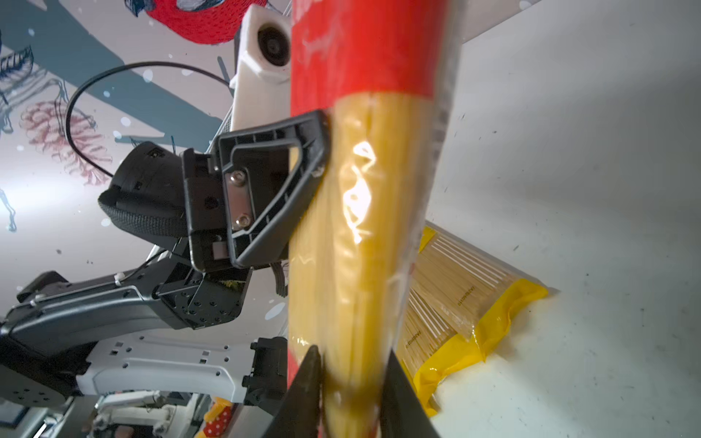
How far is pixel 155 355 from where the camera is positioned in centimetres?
32.2

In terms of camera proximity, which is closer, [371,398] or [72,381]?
[371,398]

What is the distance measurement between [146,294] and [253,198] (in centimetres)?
18.8

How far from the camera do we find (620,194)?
22.7 centimetres

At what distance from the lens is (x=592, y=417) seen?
184mm

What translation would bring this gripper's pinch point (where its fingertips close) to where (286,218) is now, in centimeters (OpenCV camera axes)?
(-2.4, -4.9, 0.5)

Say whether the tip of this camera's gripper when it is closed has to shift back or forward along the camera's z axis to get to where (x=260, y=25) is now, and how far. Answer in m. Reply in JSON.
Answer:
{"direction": "forward", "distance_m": 0.051}

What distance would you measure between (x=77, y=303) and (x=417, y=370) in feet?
1.160

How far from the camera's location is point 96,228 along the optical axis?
53.8cm

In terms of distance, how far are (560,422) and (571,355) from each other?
0.162 feet

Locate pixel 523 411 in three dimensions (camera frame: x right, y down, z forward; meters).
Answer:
(0.154, 0.162, 0.217)

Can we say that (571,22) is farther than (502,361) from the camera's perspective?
Yes

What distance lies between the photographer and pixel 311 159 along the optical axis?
0.082 meters

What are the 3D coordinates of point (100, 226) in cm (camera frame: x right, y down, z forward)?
(-54.7, 2.2, 54.0)

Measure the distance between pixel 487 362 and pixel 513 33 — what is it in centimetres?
52.6

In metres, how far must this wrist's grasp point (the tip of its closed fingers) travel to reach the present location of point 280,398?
0.325

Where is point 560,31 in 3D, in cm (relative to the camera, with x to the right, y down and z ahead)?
(31.8, -26.0, 37.0)

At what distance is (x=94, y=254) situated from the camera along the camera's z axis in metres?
0.544

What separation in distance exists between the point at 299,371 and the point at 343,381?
1.4 cm

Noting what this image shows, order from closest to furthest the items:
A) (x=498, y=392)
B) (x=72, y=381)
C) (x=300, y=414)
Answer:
(x=300, y=414) → (x=498, y=392) → (x=72, y=381)

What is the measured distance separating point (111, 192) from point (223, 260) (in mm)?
108

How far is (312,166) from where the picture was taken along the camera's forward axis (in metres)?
0.081

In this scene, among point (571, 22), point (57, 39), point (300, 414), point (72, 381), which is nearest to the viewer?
point (300, 414)

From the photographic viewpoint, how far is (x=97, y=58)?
493 mm

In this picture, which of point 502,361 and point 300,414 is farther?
point 502,361

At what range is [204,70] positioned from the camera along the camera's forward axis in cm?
55.9

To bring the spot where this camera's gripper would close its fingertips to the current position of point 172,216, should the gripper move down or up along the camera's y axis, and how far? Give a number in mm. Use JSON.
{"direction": "up", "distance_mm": 49}
